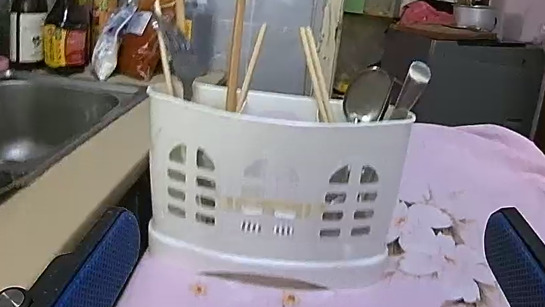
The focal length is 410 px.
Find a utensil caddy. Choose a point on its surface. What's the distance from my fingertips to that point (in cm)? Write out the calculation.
Where the fingertips would meet: at (306, 199), depth: about 13.1 cm
Utensil caddy: at (273, 192), depth: about 25.9 cm
Ahead = object depth - fingertip depth = 25.9 - 13.1 = 12.8 cm
Right of the fingertips: about -2.2 cm
Down from the fingertips: about 2.9 cm
Total distance = sqrt(ahead^2 + right^2 + down^2) = sqrt(12.8^2 + (-2.2)^2 + 2.9^2) = 13.3 cm
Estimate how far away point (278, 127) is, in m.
0.249
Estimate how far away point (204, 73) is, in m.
0.905
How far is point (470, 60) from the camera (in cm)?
132.0
